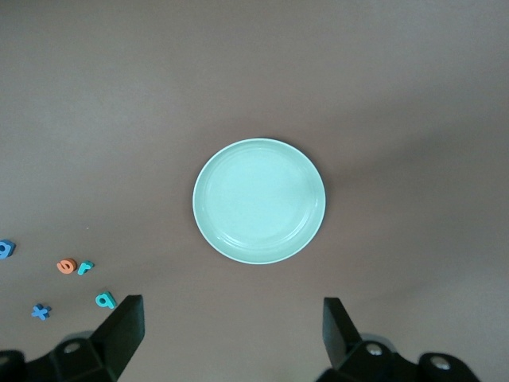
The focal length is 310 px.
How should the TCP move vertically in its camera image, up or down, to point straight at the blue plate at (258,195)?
Go up to aim at the blue plate at (258,195).

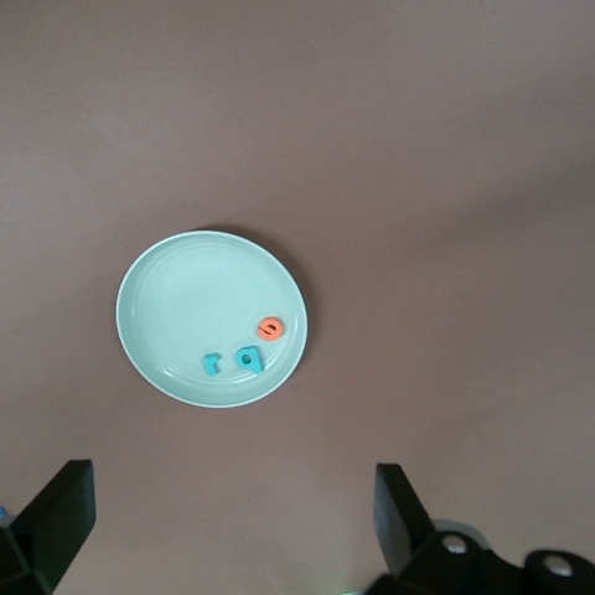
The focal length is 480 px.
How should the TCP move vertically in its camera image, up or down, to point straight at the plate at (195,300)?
Go up to aim at the plate at (195,300).

